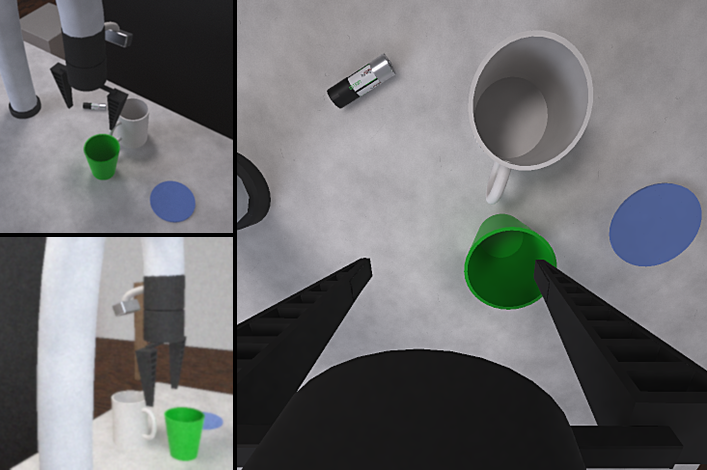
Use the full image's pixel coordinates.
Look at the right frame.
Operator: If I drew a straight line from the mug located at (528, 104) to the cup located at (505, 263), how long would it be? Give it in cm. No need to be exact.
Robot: About 17 centimetres
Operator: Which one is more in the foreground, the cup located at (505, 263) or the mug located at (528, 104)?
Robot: The mug
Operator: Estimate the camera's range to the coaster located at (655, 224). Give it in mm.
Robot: About 299 millimetres
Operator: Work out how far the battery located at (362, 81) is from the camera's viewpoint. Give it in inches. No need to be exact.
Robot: About 10 inches
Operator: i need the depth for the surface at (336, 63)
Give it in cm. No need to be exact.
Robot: About 25 centimetres
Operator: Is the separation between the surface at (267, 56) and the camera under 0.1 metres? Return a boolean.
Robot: False
